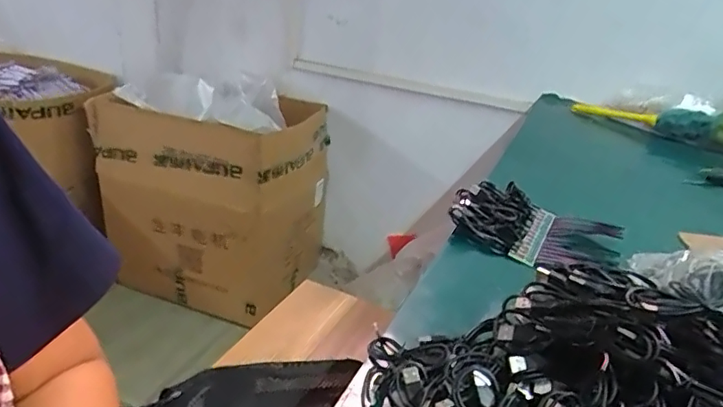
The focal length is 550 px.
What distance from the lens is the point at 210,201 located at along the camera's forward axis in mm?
1412

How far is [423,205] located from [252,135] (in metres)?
0.566

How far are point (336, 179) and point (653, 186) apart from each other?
38.07 inches

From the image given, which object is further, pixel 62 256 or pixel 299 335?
pixel 299 335

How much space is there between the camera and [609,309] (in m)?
0.380

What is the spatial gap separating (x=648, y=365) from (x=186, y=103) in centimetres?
154.1

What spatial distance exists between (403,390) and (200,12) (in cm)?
160.6

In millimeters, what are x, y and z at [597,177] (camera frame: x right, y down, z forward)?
(530, -58, 1234)

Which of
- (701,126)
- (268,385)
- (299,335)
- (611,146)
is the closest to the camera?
(268,385)

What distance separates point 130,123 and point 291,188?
459 mm

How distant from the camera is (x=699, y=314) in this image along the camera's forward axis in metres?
0.360

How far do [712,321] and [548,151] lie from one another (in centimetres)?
98.8

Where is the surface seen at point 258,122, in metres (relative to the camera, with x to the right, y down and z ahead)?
(-0.284, -0.225, 1.516)

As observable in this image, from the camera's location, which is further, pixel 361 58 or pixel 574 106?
pixel 361 58

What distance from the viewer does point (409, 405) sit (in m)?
0.437

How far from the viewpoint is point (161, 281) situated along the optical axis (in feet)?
5.152

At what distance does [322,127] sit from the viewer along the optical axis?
5.264ft

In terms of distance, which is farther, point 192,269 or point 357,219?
point 357,219

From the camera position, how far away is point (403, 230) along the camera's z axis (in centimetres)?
170.9

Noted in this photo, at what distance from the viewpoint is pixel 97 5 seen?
67.73 inches

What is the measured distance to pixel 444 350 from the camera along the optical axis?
46.9 cm

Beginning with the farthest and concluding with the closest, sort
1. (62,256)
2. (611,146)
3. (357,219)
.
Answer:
(357,219) > (611,146) > (62,256)

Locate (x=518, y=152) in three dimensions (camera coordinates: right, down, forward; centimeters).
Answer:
(38.6, -12.6, 135.0)
